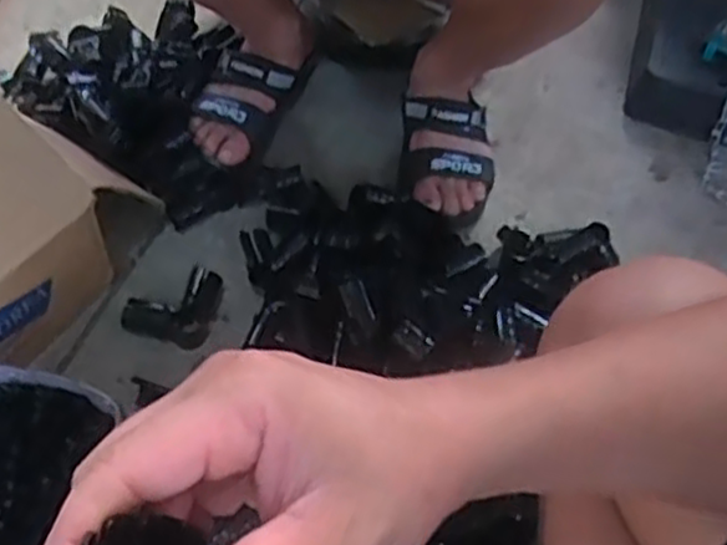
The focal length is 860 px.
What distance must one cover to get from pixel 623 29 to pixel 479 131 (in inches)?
14.76

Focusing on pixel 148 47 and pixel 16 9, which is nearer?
pixel 148 47

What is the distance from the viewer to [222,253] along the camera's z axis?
0.953m

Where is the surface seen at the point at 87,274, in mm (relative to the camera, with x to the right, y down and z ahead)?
(-276, 2, 853)

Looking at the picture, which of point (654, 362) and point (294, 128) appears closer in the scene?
point (654, 362)

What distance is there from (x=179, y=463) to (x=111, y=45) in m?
0.925

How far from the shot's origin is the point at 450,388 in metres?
0.312

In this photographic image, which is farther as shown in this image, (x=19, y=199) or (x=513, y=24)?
(x=513, y=24)

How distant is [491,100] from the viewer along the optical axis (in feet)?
3.591

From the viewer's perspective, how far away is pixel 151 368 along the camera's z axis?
33.37 inches

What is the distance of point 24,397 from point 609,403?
590 mm

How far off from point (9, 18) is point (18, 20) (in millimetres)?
18

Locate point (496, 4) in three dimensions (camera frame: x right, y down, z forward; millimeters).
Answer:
(128, -258, 830)

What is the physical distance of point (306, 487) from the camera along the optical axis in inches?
10.11

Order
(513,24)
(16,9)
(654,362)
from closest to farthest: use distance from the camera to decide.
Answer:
1. (654,362)
2. (513,24)
3. (16,9)

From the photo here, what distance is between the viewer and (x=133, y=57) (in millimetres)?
1060

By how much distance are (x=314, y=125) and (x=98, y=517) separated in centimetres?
83.1

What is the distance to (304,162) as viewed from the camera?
99.2 centimetres

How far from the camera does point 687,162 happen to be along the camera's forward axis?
1.078 meters

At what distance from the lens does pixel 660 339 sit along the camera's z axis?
1.167 ft

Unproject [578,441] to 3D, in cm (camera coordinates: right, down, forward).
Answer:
(8.0, 6.3, 32.4)

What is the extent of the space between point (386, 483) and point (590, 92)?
3.196 ft

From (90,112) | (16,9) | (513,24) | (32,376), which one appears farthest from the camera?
(16,9)
